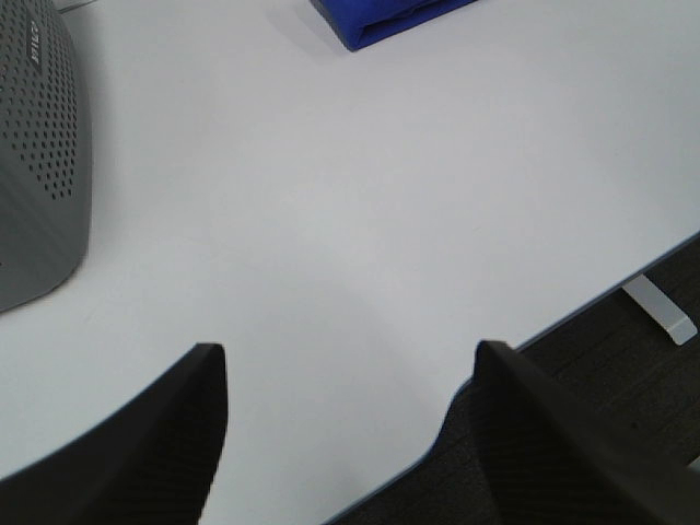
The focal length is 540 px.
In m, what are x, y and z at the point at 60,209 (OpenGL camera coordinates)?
(-0.207, 0.021, -0.393)

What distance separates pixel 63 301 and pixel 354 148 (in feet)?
0.852

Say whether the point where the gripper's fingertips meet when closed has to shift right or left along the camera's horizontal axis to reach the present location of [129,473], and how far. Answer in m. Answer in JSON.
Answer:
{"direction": "left", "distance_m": 0.028}

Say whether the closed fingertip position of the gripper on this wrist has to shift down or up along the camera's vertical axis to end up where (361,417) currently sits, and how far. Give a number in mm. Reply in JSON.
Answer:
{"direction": "down", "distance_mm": 83}

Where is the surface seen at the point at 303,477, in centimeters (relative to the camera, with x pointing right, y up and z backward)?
(-2.7, -14.5, -33.0)

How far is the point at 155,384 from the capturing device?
9.6 cm

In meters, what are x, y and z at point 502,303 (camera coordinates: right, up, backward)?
(0.109, -0.046, -0.383)

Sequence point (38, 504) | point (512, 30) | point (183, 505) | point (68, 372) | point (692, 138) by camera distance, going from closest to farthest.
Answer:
point (38, 504) < point (183, 505) < point (68, 372) < point (692, 138) < point (512, 30)

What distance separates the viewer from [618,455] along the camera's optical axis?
7.5cm

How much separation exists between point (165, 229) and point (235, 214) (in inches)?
2.24

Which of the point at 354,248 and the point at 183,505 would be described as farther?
the point at 354,248

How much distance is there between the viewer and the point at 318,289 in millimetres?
399

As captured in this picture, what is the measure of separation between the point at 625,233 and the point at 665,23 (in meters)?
0.260

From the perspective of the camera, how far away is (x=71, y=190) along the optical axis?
42.0cm

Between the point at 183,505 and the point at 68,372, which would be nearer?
the point at 183,505

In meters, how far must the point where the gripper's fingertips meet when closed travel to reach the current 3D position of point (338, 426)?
0.241

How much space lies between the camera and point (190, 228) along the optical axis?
436 millimetres

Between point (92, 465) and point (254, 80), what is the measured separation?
49.3 centimetres

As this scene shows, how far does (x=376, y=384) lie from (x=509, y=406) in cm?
26.8

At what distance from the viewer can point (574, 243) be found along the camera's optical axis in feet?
1.332

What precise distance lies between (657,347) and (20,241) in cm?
134.3

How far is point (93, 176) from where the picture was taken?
1.552ft

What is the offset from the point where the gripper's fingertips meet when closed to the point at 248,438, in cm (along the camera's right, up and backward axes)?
(-6.3, -9.5, -22.4)

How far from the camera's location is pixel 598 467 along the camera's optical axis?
72mm

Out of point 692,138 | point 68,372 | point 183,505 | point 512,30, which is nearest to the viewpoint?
point 183,505

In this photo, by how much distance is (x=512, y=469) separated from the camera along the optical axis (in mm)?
97
